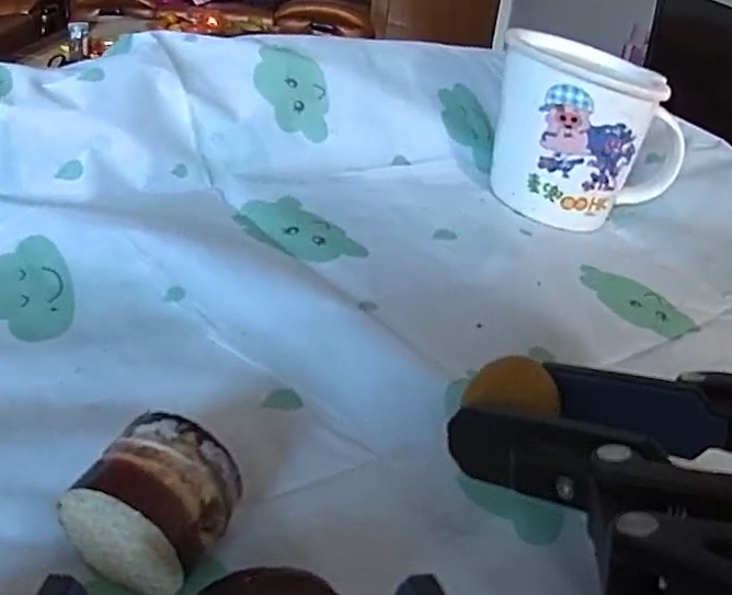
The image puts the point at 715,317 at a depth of 320 mm.
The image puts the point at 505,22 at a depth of 4121 mm.
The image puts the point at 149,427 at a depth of 145 mm.
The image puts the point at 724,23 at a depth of 1507 mm.
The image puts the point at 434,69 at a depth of 436 mm.
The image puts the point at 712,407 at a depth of 147 mm.
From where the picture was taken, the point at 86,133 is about 302 mm away.
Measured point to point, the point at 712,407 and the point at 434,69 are 341 mm apart.
